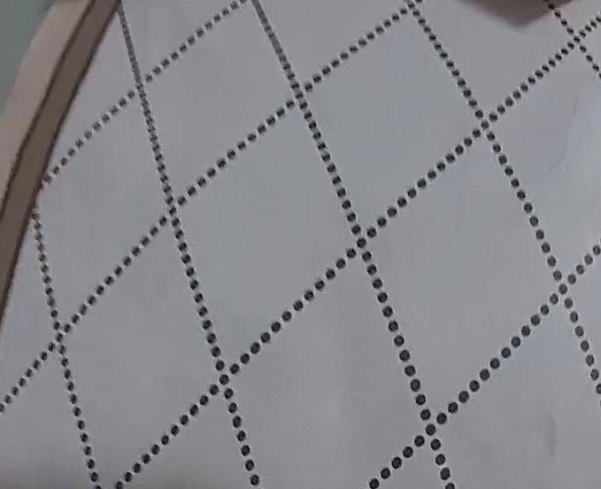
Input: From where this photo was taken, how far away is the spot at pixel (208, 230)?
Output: Looks like 18.6 cm.
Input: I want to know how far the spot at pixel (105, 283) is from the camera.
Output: Maybe 18.7 cm.
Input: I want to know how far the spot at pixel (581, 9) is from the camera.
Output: Looks like 19.3 cm.
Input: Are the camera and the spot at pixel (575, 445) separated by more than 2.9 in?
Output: yes
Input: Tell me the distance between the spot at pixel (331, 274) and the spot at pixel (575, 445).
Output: That's roughly 9.5 cm.
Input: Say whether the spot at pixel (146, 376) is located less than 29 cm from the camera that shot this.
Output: yes
